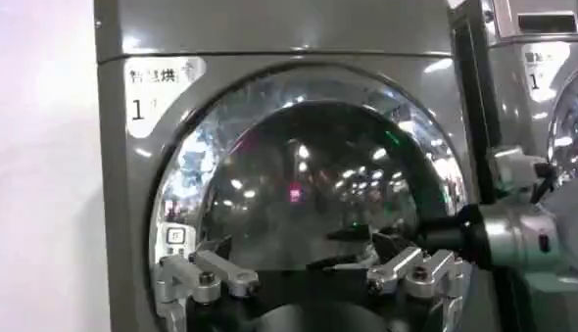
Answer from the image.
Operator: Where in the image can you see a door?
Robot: (310, 188)
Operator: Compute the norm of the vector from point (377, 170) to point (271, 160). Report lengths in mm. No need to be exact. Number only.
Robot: 203
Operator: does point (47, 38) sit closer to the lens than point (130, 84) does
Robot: No
